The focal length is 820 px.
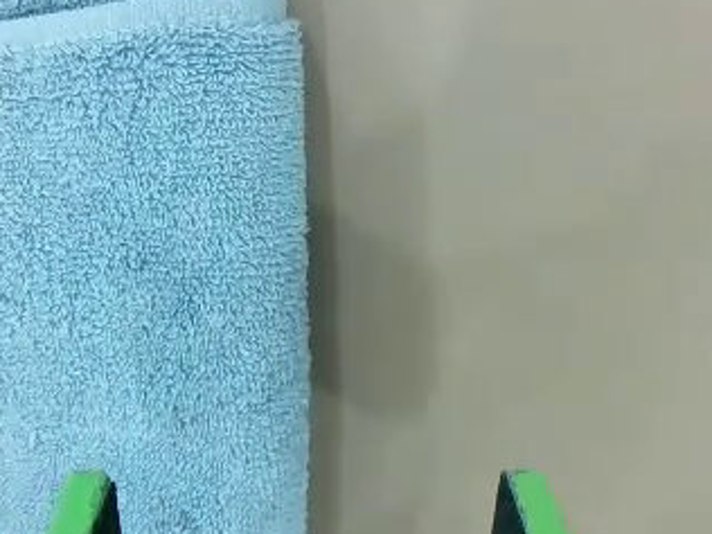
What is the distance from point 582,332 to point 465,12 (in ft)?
0.238

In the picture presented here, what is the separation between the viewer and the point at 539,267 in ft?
0.564

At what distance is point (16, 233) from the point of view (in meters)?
0.172

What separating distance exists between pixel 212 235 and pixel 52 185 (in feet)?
0.124

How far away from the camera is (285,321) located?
0.553 feet

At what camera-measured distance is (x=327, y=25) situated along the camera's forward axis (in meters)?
0.166

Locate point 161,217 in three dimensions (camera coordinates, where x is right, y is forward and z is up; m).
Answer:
(-0.040, 0.166, 0.010)

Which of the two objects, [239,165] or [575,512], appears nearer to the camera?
[239,165]

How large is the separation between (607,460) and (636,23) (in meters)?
0.097

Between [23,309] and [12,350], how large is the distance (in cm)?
1.1

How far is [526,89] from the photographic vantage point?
16.4 centimetres

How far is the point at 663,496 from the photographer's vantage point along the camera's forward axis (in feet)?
0.590

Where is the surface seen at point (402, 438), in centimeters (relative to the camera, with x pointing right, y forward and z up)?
(1.1, 18.5, -3.9)

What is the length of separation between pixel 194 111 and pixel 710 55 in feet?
0.353

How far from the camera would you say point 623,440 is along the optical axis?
7.01 inches

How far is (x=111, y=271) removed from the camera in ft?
0.560

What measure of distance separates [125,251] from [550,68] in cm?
9.7

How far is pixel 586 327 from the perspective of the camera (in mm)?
173

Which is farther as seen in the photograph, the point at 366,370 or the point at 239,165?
the point at 366,370

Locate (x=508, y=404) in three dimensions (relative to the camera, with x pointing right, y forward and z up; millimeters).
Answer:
(34, 180, -31)
